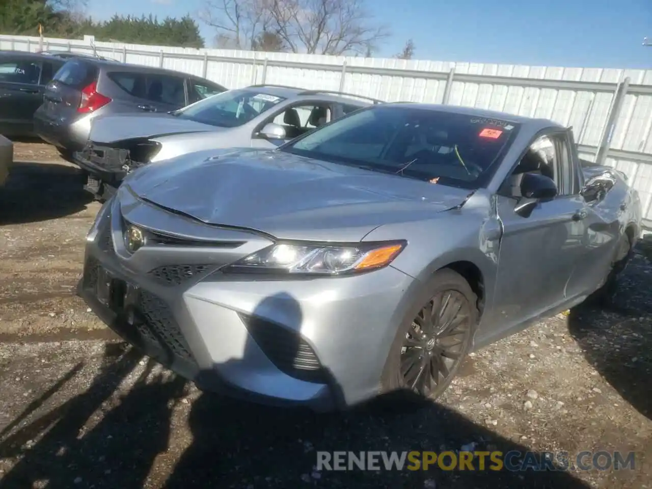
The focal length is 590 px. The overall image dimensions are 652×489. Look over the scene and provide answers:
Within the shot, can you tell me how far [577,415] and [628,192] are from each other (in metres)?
2.57

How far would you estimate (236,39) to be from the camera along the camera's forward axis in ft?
147

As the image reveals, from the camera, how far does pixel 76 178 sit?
7914mm

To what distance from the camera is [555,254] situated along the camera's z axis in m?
3.79

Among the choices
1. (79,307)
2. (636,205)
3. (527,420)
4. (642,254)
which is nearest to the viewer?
(527,420)

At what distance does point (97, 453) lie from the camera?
2543 millimetres

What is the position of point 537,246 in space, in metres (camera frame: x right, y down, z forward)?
(1.28, 0.01, 3.56)

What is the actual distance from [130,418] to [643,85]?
8476 mm

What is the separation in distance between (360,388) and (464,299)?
88 centimetres

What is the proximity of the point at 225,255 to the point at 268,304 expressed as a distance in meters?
0.28

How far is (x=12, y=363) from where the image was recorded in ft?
10.4

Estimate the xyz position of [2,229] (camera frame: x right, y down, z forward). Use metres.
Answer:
(-2.98, -0.14, 5.40)

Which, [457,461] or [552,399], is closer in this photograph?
[457,461]

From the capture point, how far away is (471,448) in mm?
2982

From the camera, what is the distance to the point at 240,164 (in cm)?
324

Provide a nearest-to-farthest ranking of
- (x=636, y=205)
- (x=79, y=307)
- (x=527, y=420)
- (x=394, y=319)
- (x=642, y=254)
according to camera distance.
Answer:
1. (x=394, y=319)
2. (x=527, y=420)
3. (x=79, y=307)
4. (x=636, y=205)
5. (x=642, y=254)

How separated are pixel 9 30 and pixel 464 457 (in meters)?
43.3

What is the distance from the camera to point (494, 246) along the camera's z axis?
3.16m

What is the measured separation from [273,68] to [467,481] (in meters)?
13.1

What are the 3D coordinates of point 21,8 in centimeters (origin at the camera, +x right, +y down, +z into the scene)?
(-1978, -1532, 3800)

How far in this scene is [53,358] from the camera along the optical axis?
3.27 meters

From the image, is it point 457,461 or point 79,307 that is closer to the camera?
point 457,461

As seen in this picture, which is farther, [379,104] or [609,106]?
[609,106]
